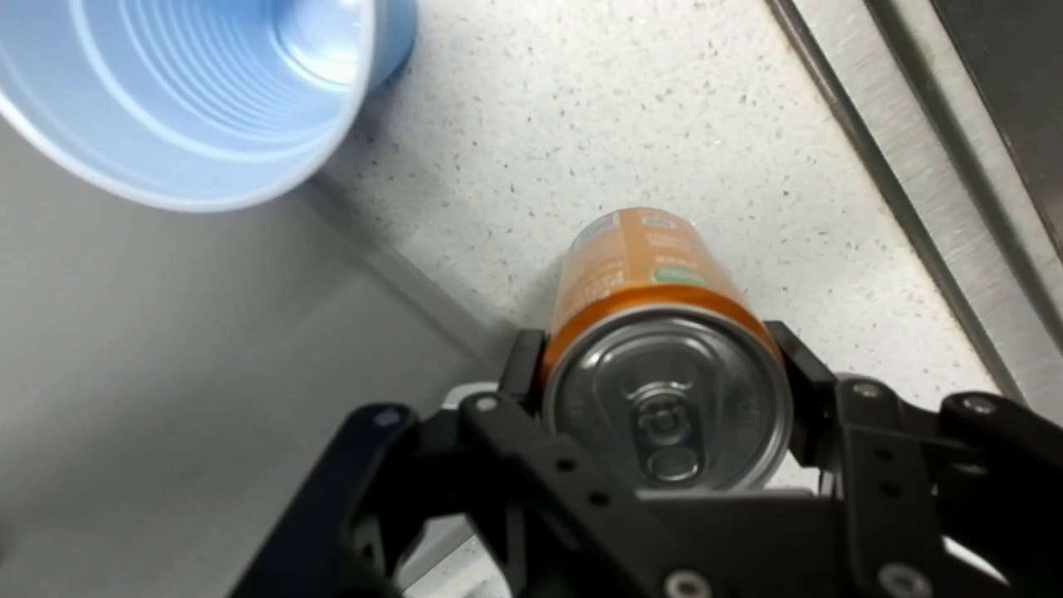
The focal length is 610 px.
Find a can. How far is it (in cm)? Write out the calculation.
Pixel: (666, 391)
Opposite edges: (546, 349), (777, 349)
Size in the image = 777 - 546 = 231 px
Physical size: about 5.3 cm
Distance = focal length * physical size / size in the image = 610 * 5.3 / 231 = 14.0 cm
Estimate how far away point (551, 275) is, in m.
0.272
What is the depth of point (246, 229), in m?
0.264
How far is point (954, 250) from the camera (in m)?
0.262
